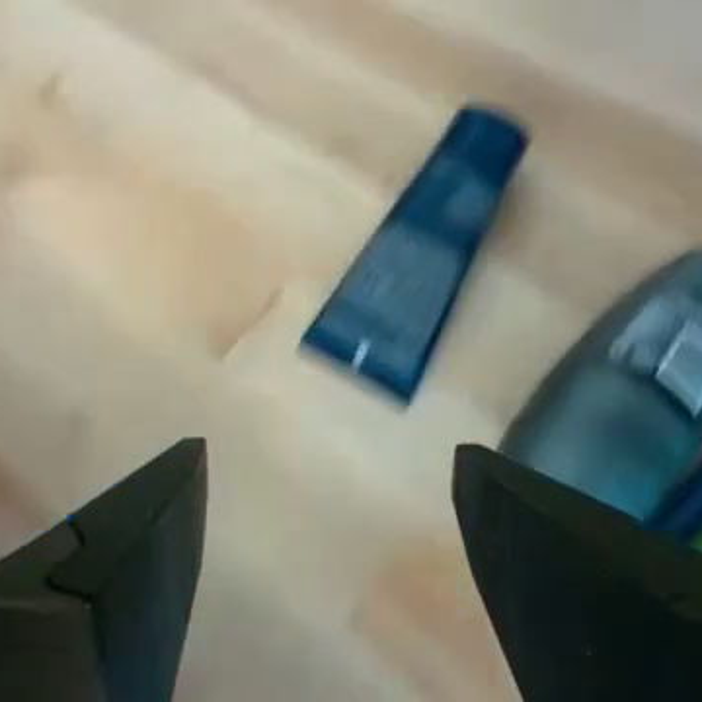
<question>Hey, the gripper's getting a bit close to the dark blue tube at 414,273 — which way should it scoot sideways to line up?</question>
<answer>Right.</answer>
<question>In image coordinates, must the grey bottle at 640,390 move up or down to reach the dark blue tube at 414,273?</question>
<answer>Up.</answer>
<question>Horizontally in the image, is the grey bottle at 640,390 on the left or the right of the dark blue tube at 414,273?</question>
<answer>Right.</answer>
